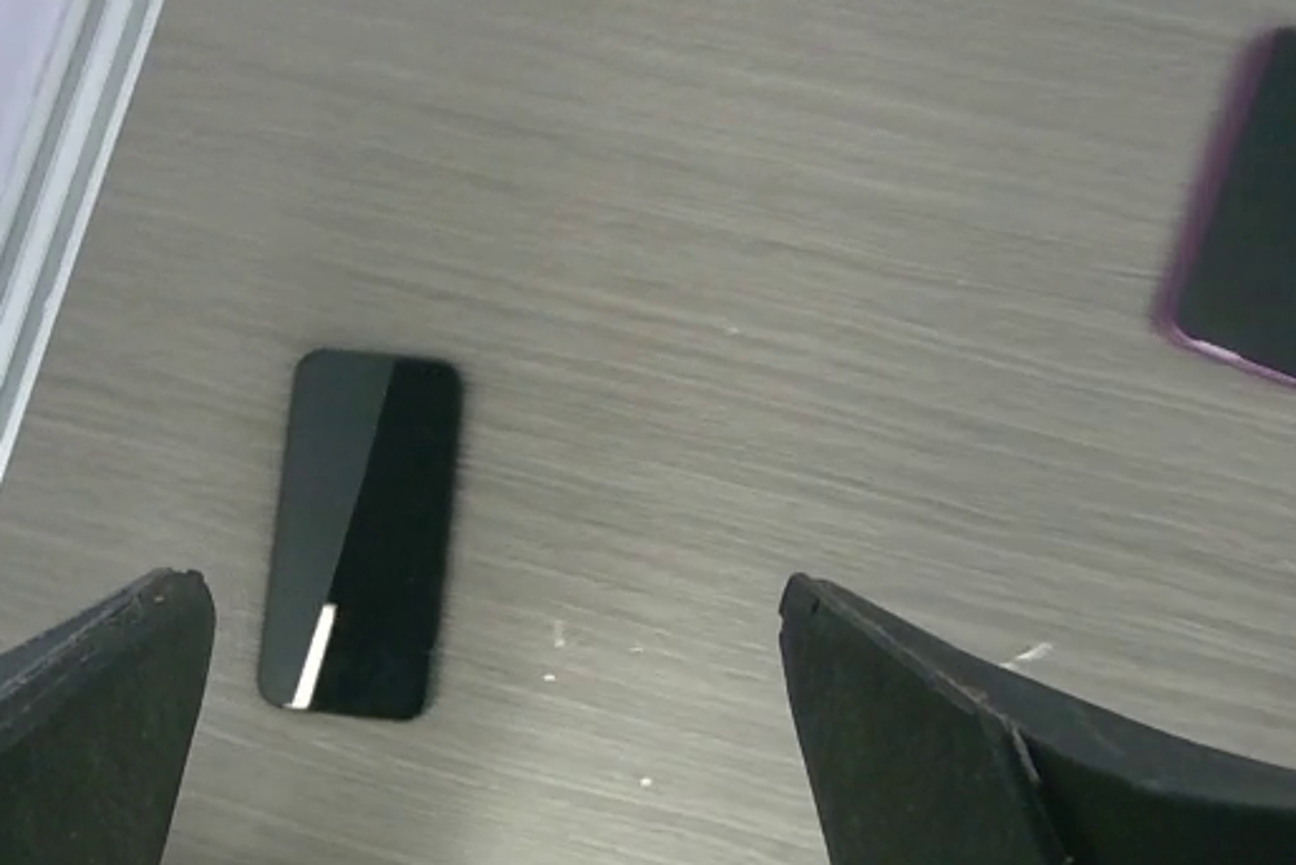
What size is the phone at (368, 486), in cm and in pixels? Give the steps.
Real size ≈ 14.4 cm
Edges: (341, 713), (384, 355)
Size in the image = sqrt((384 - 341)^2 + (713 - 355)^2) = 361 px
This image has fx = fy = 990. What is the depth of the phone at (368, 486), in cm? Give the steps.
Distance from the camera = focal length * real size / size in the image = 990 * 14.4 / 361 = 39.5 cm
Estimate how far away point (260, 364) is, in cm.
41.3
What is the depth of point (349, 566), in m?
0.40
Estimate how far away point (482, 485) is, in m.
0.40
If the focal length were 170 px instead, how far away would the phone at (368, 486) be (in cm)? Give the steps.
Distance from the camera = focal length * real size / size in the image = 170 * 14.4 / 361 = 6.8 cm
